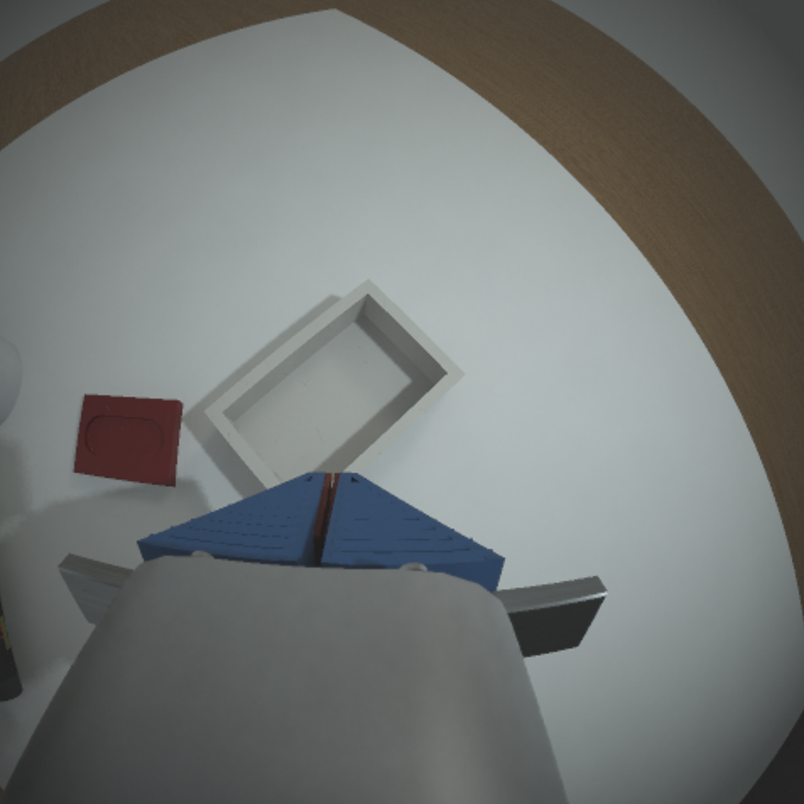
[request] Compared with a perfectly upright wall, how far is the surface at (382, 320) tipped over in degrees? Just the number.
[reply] 3
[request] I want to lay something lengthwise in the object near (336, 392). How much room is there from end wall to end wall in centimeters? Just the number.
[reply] 9.9
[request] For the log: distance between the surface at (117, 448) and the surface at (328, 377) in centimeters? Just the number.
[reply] 13.5
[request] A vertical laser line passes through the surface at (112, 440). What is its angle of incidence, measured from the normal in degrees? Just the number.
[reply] 0
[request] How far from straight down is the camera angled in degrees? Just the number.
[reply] 17
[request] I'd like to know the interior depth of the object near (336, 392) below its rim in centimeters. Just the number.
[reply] 2.5
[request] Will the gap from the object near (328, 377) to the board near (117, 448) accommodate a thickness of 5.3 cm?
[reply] no
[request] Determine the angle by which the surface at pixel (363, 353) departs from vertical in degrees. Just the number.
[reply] 90
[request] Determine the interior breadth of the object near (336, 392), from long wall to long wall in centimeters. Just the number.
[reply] 6.1
